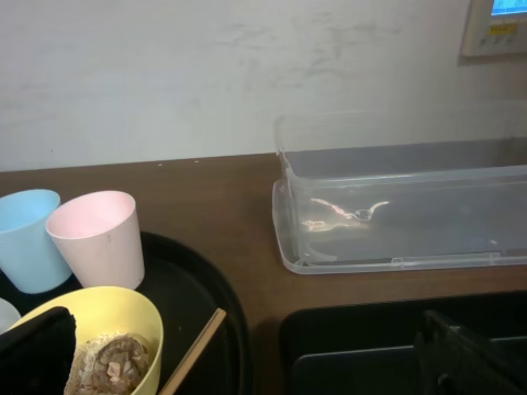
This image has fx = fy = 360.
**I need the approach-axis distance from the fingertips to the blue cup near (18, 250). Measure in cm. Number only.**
19.4

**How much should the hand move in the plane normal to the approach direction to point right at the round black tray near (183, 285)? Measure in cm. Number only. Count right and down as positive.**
(-5.7, 14.6)

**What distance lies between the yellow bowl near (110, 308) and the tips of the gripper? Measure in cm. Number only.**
22.4

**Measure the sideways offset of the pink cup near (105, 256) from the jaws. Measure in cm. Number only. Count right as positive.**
-11.7

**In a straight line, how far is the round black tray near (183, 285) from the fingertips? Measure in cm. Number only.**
25.4

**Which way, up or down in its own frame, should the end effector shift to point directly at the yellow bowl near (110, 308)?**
down

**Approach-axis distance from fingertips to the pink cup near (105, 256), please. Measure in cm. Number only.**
18.0

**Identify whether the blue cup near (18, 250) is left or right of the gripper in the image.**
left

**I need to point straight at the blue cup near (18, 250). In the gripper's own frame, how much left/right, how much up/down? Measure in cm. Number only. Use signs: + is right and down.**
(-20.2, 10.4)

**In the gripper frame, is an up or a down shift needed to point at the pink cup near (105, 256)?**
down

